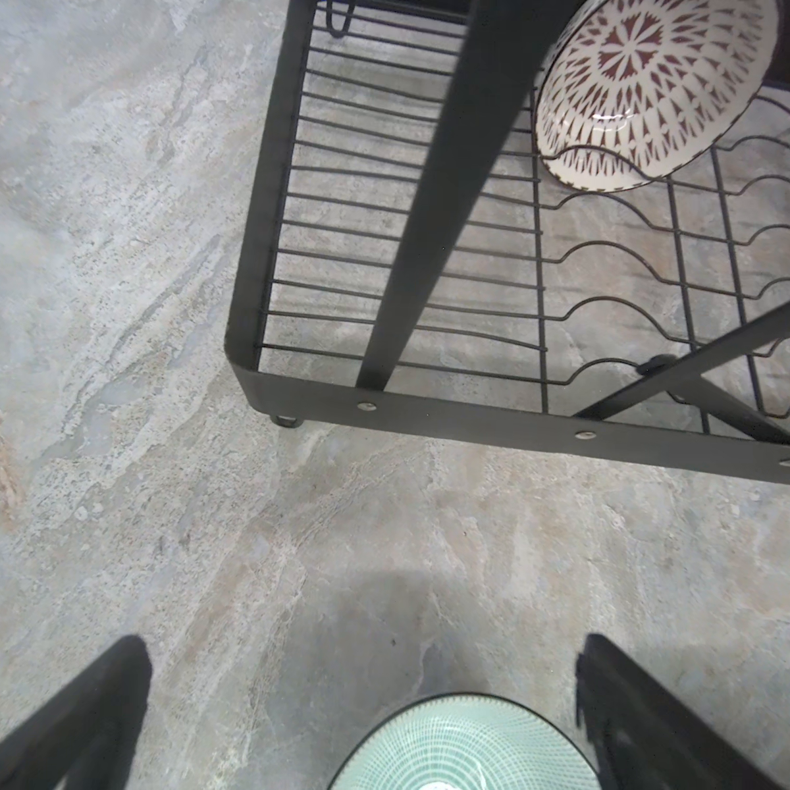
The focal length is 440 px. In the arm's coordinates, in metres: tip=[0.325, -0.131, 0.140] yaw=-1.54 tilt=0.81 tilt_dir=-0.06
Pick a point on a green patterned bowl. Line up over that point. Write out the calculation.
Green patterned bowl: pixel (459, 742)
Where the gripper would land: (333, 611)
Offset right in the image: about 0.055 m
Offset up in the image: about -0.048 m
Image right, in the arm's axes = (cos(yaw), sin(yaw)) = (cos(-1.54), sin(-1.54)) = (0.031, -1.000)
Image up, in the arm's axes = (-sin(yaw), cos(yaw)) = (1.000, 0.031)
Move = offset right * image right + offset up * image up = 0.055 * (0.031, -1.000) + (-0.048) * (1.000, 0.031) = (-0.046, -0.056) m
Goal = tip + move = (0.325, -0.131) + (-0.046, -0.056) = (0.279, -0.187) m
Length of the move = sqrt((-0.046)^2 + (-0.056)^2) = 0.072 m
Lined up before the move (within 0.02 m)? 0.072 >= 0.02, so no
